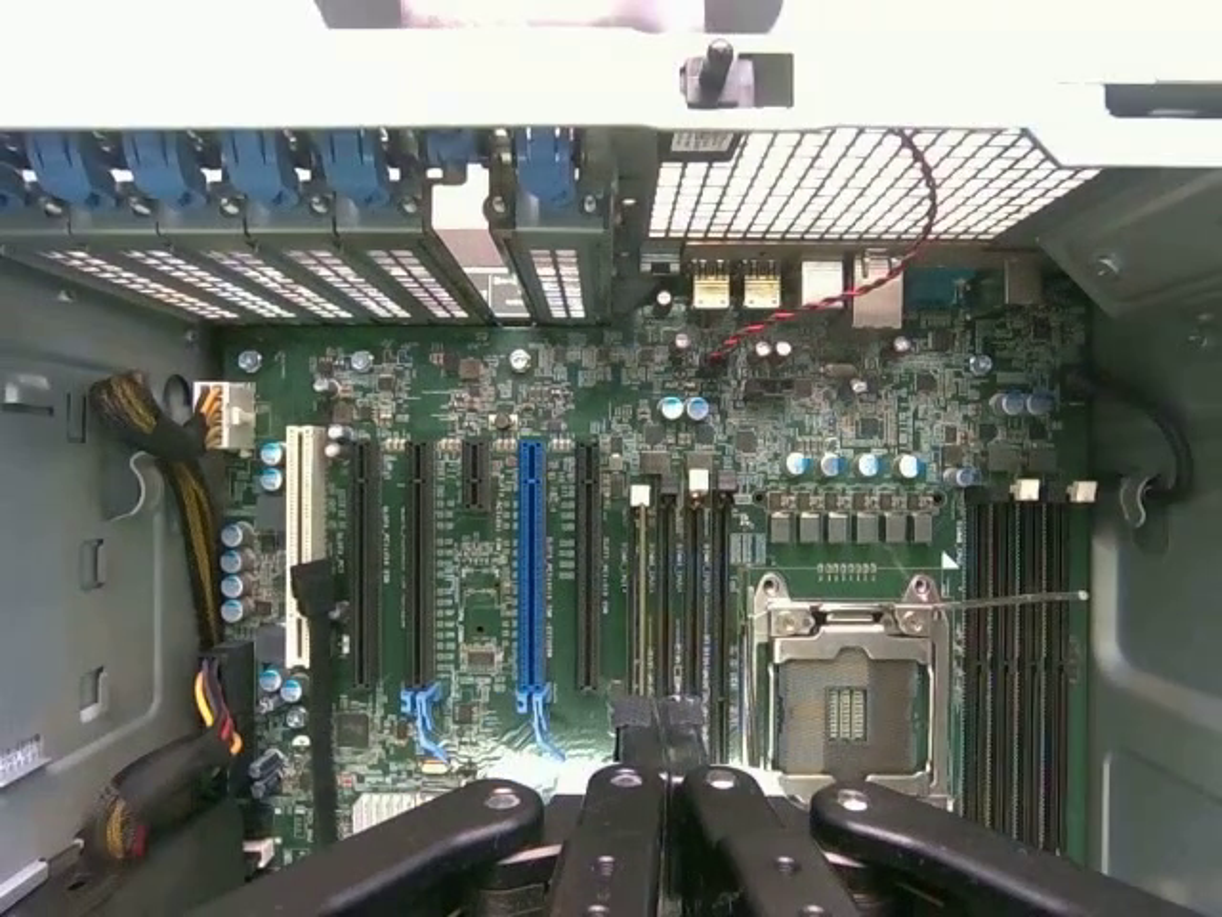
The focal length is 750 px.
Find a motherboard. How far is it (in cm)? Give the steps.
Location: (566, 520)
Edge pixels: (224, 569), (1085, 560)
Size in the image = √((1085 - 224)² + (569 - 560)²) = 861 px
Actual size ≈ 31.6 cm
Depth = focal length × actual size / size in the image = 750 × 31.6 / 861 = 27.5 cm
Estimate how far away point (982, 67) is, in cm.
12.8
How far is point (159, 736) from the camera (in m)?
0.25
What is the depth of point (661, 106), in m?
0.13
